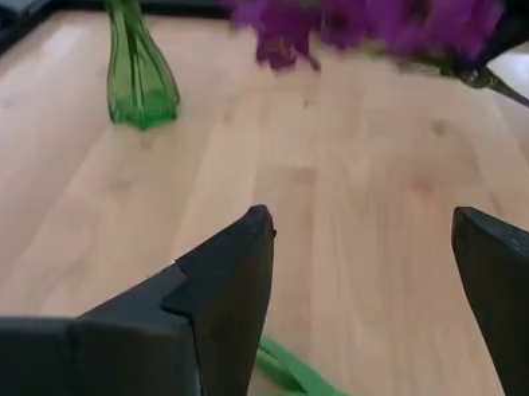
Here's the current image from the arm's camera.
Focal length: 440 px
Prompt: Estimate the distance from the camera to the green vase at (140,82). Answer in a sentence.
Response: The depth is 374 mm.

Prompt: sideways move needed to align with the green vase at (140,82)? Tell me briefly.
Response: Looks like 170 mm left.

